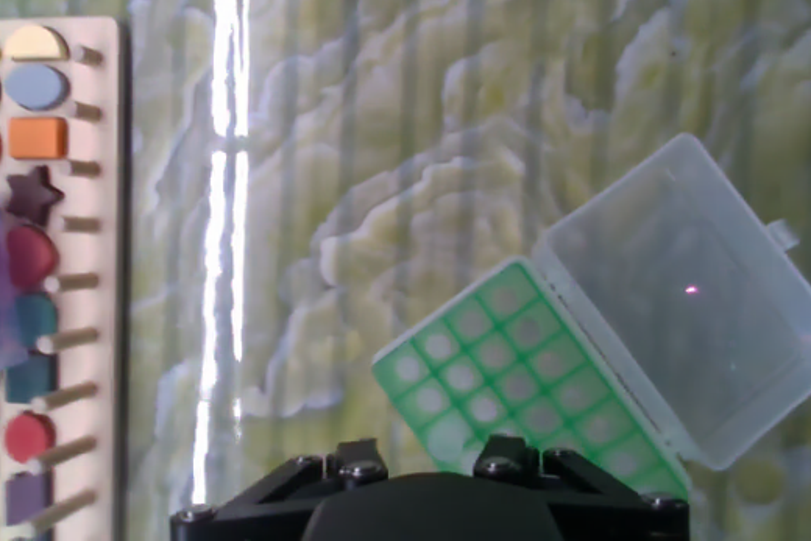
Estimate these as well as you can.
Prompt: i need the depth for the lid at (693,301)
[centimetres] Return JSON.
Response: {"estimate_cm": 41.6}

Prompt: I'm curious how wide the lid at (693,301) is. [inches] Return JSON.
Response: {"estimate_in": 3.9}

